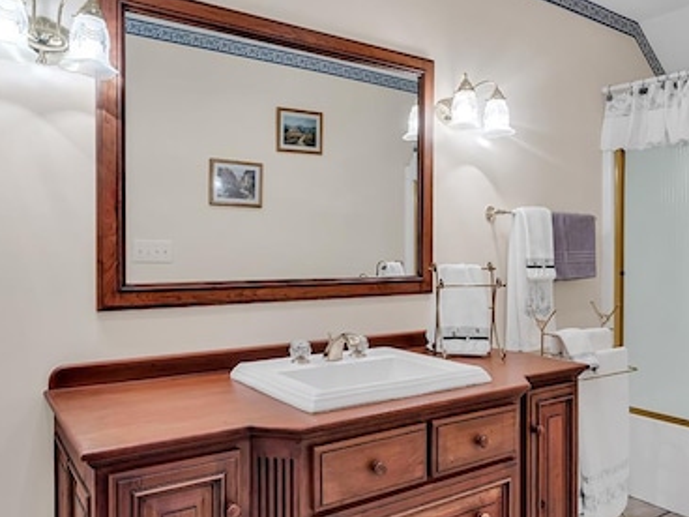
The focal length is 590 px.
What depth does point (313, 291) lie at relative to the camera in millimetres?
2038

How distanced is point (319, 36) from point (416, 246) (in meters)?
0.85

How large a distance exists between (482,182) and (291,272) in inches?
39.5

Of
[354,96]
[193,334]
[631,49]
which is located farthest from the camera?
[631,49]

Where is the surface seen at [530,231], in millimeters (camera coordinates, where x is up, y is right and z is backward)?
(113, 787, -2548)

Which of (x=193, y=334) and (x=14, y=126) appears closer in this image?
(x=14, y=126)

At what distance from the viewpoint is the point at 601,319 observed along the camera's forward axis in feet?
10.1

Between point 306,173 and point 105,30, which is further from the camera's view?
point 306,173

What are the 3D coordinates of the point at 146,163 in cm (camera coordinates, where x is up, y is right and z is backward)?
(28, -59, -173)

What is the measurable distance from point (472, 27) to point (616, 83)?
3.66ft

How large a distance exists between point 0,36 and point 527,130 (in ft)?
6.97

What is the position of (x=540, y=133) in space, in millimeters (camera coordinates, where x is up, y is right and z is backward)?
(575, 901, -2792)

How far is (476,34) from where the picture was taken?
2500 millimetres

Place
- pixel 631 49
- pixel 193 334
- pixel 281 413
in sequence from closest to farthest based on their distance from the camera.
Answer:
pixel 281 413
pixel 193 334
pixel 631 49

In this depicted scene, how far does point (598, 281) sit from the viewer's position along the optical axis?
311cm

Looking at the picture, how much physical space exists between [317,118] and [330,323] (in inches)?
28.4

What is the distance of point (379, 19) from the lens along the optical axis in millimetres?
2210

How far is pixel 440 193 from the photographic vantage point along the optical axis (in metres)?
2.38

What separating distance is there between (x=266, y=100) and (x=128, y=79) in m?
0.46

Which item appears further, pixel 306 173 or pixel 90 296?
pixel 306 173

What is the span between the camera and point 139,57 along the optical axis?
5.64ft

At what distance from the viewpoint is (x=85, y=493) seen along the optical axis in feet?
4.08

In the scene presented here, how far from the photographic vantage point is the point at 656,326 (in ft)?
10.0
